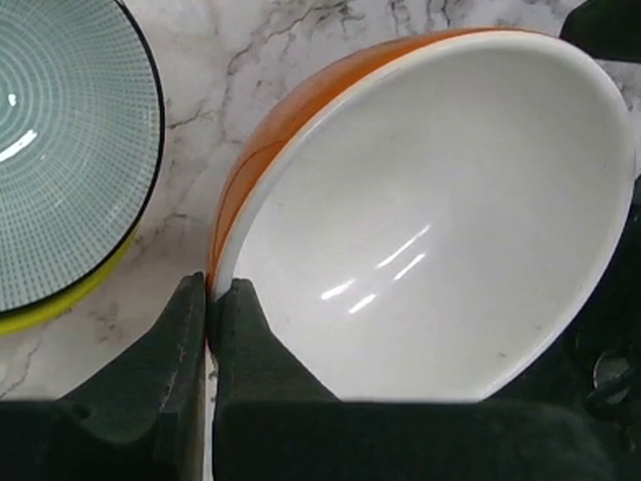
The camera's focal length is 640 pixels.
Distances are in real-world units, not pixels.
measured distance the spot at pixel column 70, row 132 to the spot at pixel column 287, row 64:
122 millimeters.
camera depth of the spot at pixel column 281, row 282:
178 millimeters.
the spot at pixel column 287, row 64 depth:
296 millimeters.
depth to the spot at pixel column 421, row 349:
197 millimeters.
